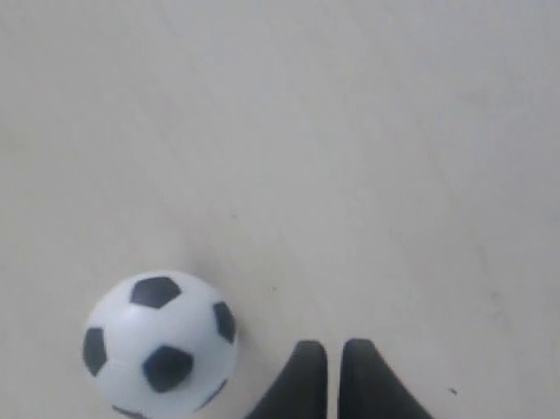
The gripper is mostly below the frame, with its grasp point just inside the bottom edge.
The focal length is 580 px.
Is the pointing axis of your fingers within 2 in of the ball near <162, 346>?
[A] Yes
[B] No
[A] Yes
